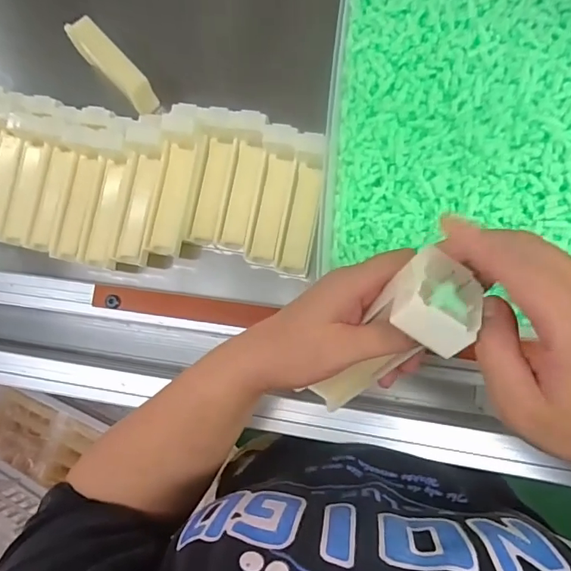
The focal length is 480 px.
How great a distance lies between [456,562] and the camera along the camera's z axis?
0.230 metres

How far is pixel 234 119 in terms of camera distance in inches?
20.08

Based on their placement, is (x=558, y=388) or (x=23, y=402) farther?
(x=23, y=402)

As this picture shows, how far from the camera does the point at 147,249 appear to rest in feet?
1.656

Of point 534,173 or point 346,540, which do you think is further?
point 534,173

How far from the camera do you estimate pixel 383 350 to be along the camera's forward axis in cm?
24.9

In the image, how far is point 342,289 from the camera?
0.853ft

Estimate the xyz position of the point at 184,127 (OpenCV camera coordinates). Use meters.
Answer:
(-0.104, -0.163, 0.496)

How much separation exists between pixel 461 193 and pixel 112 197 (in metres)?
0.357

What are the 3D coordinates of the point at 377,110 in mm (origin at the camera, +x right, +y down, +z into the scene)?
(87, -168, 475)

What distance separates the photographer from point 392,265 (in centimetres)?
26.3

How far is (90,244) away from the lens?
511mm

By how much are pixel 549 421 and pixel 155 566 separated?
0.662ft

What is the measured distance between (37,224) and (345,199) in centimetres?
33.9

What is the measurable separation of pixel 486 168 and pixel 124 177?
364 mm

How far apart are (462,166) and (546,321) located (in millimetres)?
306

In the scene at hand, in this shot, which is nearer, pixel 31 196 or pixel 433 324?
pixel 433 324

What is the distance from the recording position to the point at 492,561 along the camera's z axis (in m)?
0.235

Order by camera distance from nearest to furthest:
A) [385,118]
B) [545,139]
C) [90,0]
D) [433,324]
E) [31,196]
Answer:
[433,324]
[545,139]
[385,118]
[31,196]
[90,0]

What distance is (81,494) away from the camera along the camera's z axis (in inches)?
11.95

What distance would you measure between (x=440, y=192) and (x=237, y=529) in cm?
35.0

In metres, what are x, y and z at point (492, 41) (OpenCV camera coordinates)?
(0.181, -0.213, 0.443)

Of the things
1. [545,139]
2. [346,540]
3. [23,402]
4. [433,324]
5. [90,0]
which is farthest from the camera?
[90,0]
